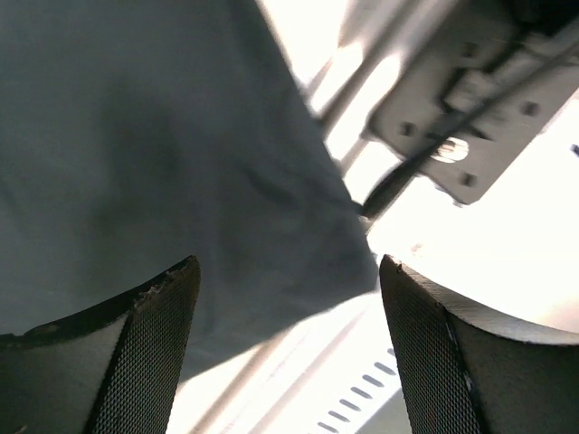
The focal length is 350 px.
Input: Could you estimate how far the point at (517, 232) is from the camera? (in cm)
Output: 18.9 cm
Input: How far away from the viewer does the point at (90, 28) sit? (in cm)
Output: 14.8 cm
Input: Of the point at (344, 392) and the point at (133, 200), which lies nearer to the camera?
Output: the point at (133, 200)
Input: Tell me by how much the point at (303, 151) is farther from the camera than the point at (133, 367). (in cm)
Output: 8.4 cm
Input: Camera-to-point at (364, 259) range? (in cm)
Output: 19.0 cm
